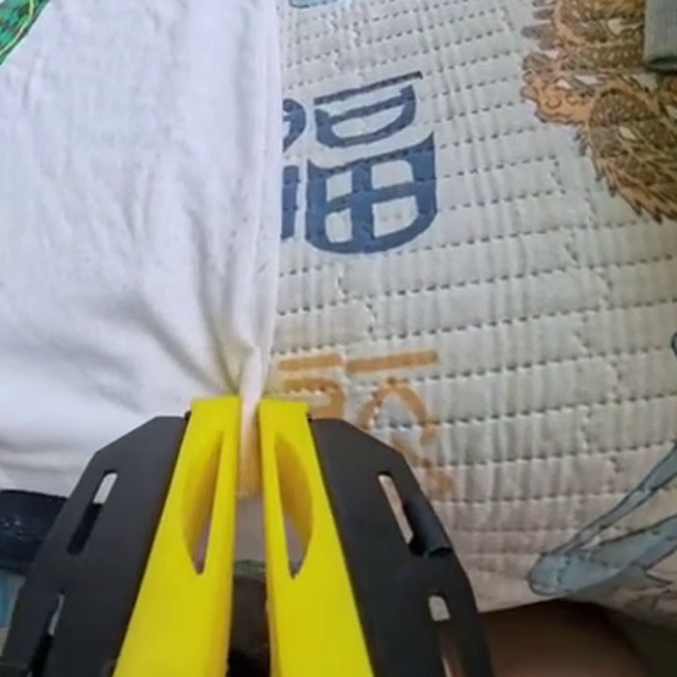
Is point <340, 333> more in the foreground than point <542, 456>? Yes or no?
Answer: no
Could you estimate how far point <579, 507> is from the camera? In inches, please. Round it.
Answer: approximately 14 inches
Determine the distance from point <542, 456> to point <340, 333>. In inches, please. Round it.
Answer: approximately 7 inches
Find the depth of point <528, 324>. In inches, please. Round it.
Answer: approximately 15 inches
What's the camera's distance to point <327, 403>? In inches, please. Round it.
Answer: approximately 16 inches
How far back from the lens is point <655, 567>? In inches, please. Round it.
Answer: approximately 13 inches
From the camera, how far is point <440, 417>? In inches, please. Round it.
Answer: approximately 15 inches
